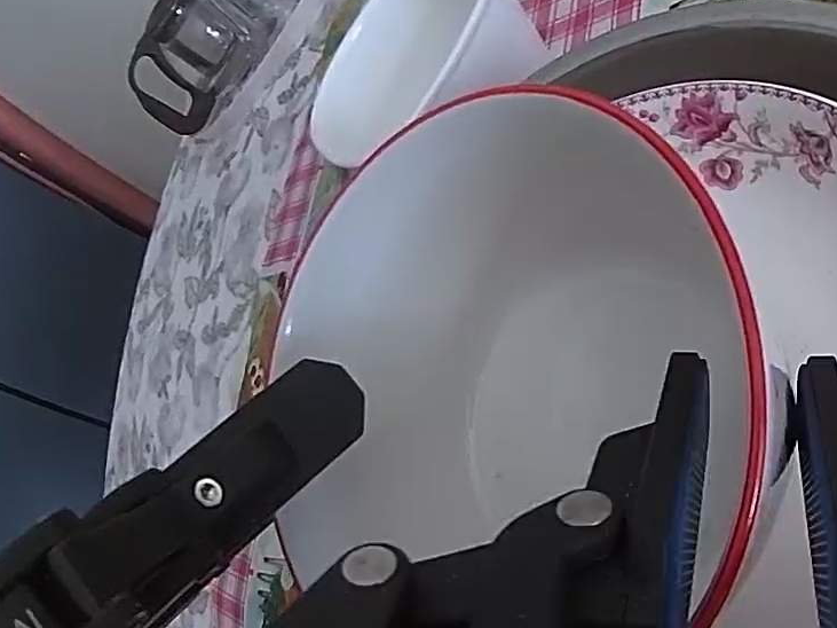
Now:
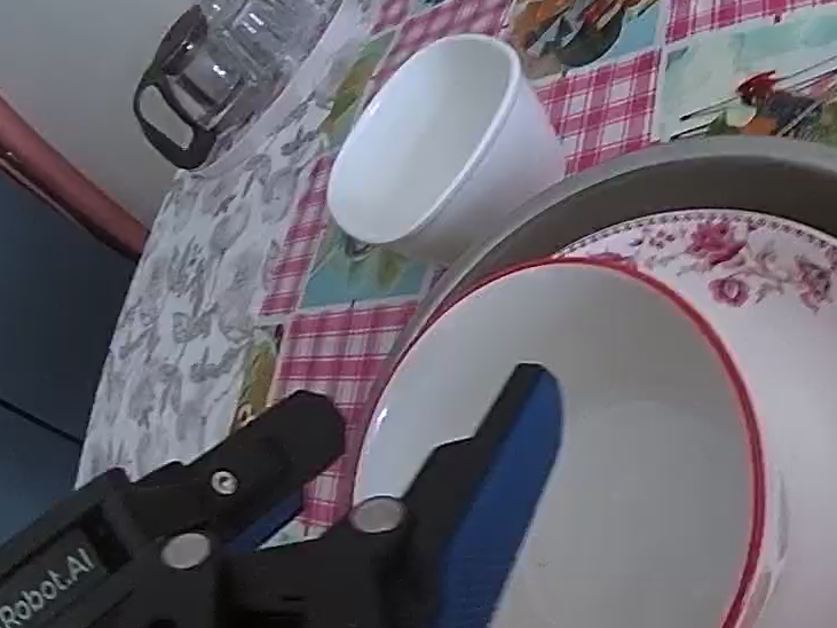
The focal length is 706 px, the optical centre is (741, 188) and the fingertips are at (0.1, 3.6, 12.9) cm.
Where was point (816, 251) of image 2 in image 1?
[813, 116]
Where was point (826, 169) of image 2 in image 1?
[821, 27]
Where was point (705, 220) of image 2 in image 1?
[690, 94]
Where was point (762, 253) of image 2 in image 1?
[753, 125]
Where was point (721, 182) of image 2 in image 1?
[707, 53]
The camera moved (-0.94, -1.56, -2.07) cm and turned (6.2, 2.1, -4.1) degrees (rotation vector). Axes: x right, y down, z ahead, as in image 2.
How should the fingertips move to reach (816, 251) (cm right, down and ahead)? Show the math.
Match in image 1: (813, 116)
Lens distortion: small
With the camera's turn undone = (813, 116) rotated by (-6.2, -2.1, 4.1) degrees = (789, 197)
Shift in y = 197 − 251 = -54 px
Pixels from centre = 197 − 188 = 9 px
Depth = (focal length × move down − pixels from centre × move ahead) ÷ shift = (706 × (-1.56) − 9 × (-2.07)) ÷ (-54) = (-1101.36 − (-18.63)) ÷ (-54) = -1082.73 ÷ (-54) = 20.1 cm
Right of the camera = (x − centre x) × depth ÷ focal length = (816 − 741) × 20.1 ÷ 706 = 2.1 cm
Down from the camera = (y − centre y) × depth ÷ focal length = (251 − 188) × 20.1 ÷ 706 = 1.8 cm
Offset = (right, down, depth) − fingertips = (2.1, 1.8, 20.1) − (0.1, 3.6, 12.9) = (2.0, -1.8, 7.2) cm
If I closed now, would that point be between the fingertips? no
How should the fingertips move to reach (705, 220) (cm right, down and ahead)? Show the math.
Match in image 1: (690, 94)
Lens distortion: small
With the camera's turn undone = (690, 94) rotated by (-6.2, -2.1, 4.1) degrees = (669, 166)
Shift in y = 166 − 220 = -54 px
Pixels from centre = 166 − 188 = -22 px
Depth = (focal length × move down − pixels from centre × move ahead) ÷ shift = (706 × (-1.56) − (-22) × (-2.07)) ÷ (-54) = (-1101.36 − 45.54) ÷ (-54) = -1146.9 ÷ (-54) = 21.2 cm
Right of the camera = (x − centre x) × depth ÷ focal length = (705 − 741) × 21.2 ÷ 706 = -1.1 cm
Down from the camera = (y − centre y) × depth ÷ focal length = (220 − 188) × 21.2 ÷ 706 = 1.0 cm
Offset = (right, down, depth) − fingertips = (-1.1, 1.0, 21.2) − (0.1, 3.6, 12.9) = (-1.2, -2.6, 8.3) cm
If I closed now, would that point be between the fingertips? no
